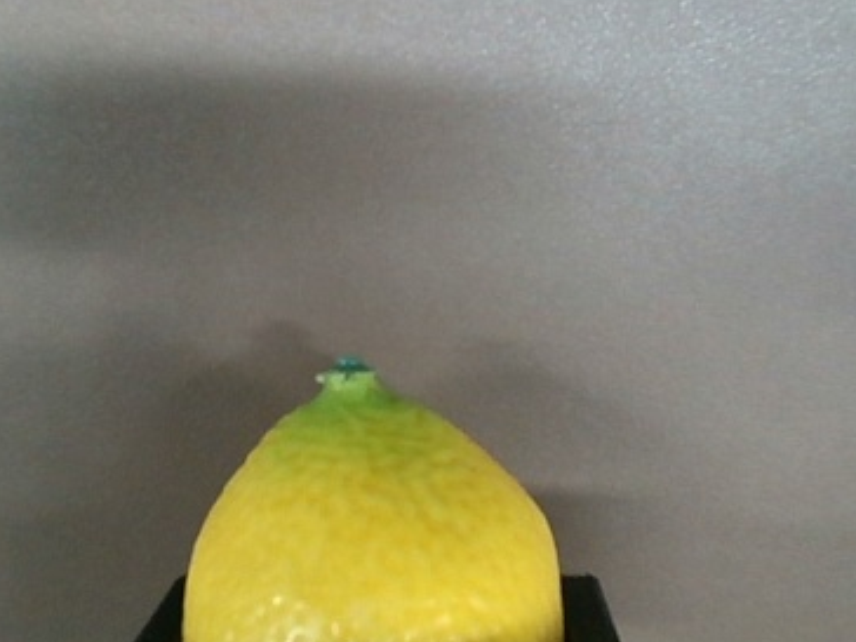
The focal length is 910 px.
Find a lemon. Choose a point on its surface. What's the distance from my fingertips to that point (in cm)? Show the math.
Where the fingertips would meet: at (387, 612), depth ≈ 16.4 cm
Lemon: at (372, 640), depth ≈ 11.7 cm
Forward = object depth - fingertip depth = 11.7 - 16.4 = -4.7 cm
Right of the fingertips ≈ 0.1 cm
Down from the fingertips ≈ -1.3 cm
Straight-line distance = sqrt(forward^2 + right^2 + down^2) = sqrt((-4.7)^2 + 0.1^2 + (-1.3)^2) = 4.9 cm
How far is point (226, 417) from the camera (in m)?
0.173
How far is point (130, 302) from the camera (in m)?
0.168
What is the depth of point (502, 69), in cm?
16.0
